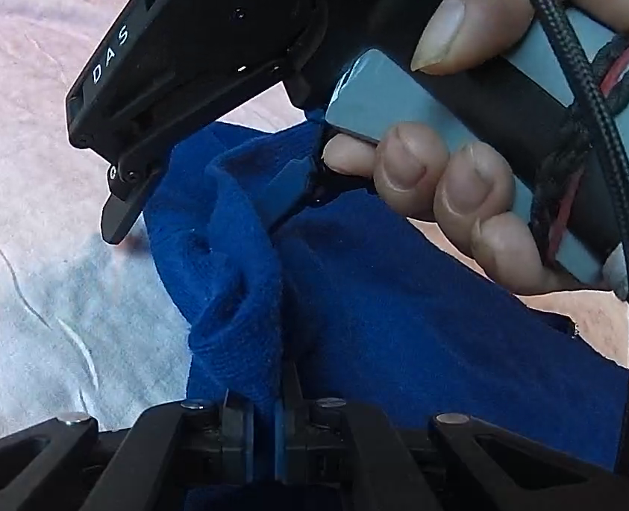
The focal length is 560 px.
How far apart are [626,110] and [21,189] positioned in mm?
219

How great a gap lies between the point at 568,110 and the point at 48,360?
16.4cm

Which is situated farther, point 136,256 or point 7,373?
point 136,256

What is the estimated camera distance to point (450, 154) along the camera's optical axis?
0.405 ft

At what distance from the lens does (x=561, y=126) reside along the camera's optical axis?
0.097m

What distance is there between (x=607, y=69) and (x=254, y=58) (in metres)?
0.091

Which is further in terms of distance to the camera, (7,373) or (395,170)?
(7,373)

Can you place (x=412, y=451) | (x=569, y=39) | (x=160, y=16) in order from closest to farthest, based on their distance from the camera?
(x=569, y=39), (x=412, y=451), (x=160, y=16)

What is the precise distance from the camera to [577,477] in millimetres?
74

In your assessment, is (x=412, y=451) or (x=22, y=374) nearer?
(x=412, y=451)

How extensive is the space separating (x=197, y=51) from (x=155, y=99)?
0.063 ft

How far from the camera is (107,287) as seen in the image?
203 mm

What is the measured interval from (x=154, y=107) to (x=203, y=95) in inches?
0.56

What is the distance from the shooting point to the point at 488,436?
9.0 cm

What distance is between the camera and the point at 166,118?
6.05 inches

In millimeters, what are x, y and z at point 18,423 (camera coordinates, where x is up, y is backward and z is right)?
(-51, -144, -87)

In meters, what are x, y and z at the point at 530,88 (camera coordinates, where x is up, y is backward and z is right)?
(0.033, -0.102, 0.043)

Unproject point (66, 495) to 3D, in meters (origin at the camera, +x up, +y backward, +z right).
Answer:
(-0.037, -0.073, -0.037)

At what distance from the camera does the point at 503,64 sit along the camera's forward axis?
0.346 ft

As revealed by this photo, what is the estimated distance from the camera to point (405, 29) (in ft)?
0.426

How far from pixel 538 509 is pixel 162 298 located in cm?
17.7

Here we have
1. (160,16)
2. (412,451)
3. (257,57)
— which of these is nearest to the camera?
(412,451)

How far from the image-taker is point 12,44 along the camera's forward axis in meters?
0.283
